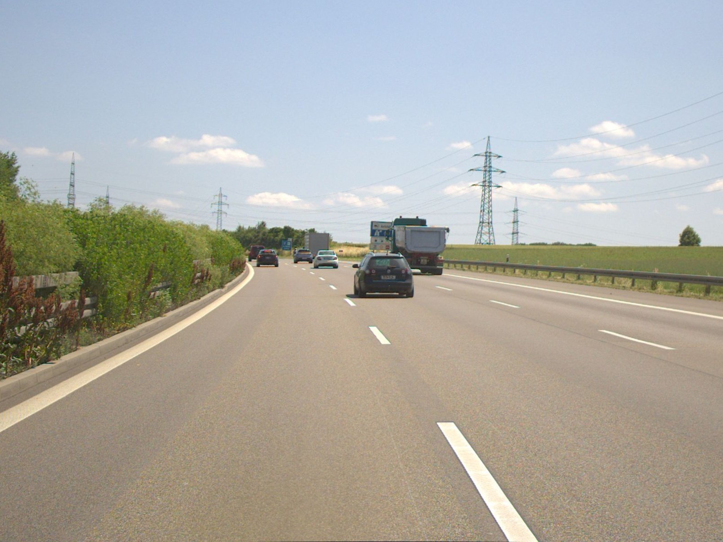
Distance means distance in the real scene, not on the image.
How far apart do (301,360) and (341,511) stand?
12215mm

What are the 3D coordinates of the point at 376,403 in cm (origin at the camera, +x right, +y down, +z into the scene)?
(15, 131, 1535)

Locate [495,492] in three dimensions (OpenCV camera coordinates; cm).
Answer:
(84, 138, 969)

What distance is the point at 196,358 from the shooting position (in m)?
21.3

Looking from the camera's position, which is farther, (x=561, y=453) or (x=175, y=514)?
(x=561, y=453)

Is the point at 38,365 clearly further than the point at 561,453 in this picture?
Yes

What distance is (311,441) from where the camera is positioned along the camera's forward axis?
1227 cm

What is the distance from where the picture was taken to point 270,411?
14460mm

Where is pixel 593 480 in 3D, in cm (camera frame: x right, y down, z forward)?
(154, 139, 1029)

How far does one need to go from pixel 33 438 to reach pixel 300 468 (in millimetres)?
2777

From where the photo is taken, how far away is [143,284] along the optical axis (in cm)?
2744

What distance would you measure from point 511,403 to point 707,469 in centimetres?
476

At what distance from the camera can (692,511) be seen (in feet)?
29.6

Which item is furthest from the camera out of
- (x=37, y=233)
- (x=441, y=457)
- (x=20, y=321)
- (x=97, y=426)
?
(x=37, y=233)

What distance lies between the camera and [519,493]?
381 inches

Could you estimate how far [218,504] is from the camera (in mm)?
9330

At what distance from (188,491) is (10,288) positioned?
7889 millimetres

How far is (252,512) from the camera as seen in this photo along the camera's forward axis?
8926mm

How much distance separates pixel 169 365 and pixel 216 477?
33.2 feet

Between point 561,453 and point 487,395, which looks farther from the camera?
point 487,395

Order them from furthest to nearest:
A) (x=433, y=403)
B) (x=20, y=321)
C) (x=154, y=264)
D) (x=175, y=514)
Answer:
(x=154, y=264) → (x=20, y=321) → (x=433, y=403) → (x=175, y=514)

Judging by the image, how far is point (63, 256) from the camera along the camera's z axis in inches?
881

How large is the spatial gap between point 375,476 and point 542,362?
34.7ft
